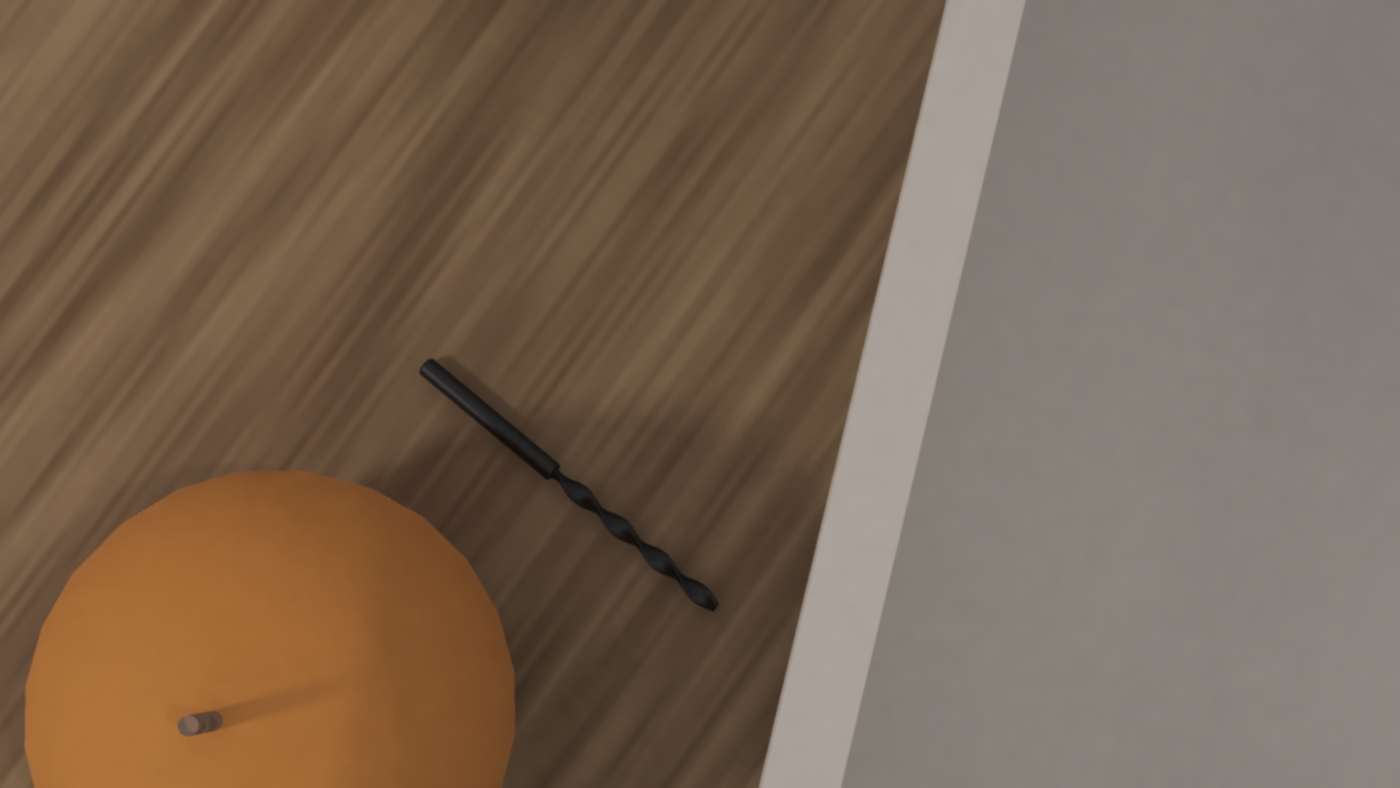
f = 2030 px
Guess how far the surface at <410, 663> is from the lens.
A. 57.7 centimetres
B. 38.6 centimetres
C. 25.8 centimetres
C
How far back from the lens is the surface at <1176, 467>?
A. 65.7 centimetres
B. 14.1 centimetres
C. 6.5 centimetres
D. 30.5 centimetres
D
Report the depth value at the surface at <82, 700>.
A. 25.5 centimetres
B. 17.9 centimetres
A
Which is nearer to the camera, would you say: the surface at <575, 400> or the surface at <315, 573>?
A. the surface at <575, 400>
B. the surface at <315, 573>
B
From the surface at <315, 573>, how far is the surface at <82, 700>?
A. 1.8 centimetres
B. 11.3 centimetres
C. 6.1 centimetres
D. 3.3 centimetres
D
